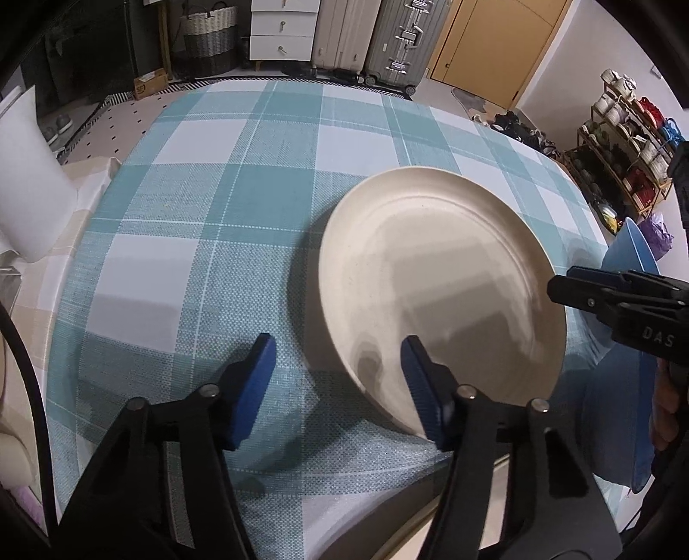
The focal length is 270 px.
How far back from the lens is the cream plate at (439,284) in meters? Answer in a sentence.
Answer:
It's 0.188 metres away.
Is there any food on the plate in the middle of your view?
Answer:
No, it's empty.
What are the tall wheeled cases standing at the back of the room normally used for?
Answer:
They are suitcases, used for carrying clothes and belongings when travelling.
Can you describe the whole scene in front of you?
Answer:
I see a table covered with a checked cloth, with a round cream plate on it and part of another cream, rounded item at the bottom edge. A blue container and a black gripper-like tool are on the right, and my own dark gripper fingers are in the foreground. Behind the table are suitcases, white drawers, a wooden door and a rack full of shoes.
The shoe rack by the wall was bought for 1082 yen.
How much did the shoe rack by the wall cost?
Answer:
1082 yen
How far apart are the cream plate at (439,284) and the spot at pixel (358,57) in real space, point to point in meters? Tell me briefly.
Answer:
roughly 1.669 metres
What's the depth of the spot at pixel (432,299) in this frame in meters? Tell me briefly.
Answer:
Close to 0.182 metres.
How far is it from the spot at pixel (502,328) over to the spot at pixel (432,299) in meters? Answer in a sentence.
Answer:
The distance is about 0.070 metres.
